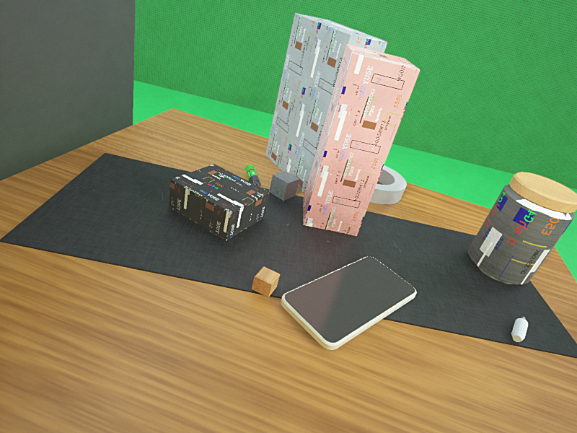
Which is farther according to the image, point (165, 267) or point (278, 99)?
point (278, 99)

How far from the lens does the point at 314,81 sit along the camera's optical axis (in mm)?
535

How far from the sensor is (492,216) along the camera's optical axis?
48.7 cm

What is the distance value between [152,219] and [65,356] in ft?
0.615

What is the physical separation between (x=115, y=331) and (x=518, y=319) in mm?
400

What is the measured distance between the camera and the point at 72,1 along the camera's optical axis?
57.3cm

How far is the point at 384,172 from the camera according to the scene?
2.212ft

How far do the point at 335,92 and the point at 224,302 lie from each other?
0.271 metres

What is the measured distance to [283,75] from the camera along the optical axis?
0.601m

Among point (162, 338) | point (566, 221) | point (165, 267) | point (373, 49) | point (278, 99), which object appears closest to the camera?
point (162, 338)

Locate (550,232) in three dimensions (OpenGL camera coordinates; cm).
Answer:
(29.8, -1.8, -44.6)

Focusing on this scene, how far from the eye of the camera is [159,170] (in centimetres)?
54.0

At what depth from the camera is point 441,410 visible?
1.033 feet

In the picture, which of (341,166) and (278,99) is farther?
(278,99)

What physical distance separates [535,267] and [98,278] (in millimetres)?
487

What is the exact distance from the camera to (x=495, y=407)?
329 mm

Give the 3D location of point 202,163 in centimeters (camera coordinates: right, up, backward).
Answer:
(-13.0, 8.0, -59.2)

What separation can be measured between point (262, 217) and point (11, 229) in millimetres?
262

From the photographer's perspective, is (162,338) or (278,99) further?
(278,99)

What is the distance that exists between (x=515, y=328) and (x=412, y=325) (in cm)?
11.2

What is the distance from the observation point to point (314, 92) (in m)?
0.538

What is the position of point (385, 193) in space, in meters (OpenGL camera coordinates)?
(0.149, 0.036, -0.602)

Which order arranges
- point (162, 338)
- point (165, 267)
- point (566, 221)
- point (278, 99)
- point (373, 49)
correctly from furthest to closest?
point (278, 99) → point (373, 49) → point (566, 221) → point (165, 267) → point (162, 338)
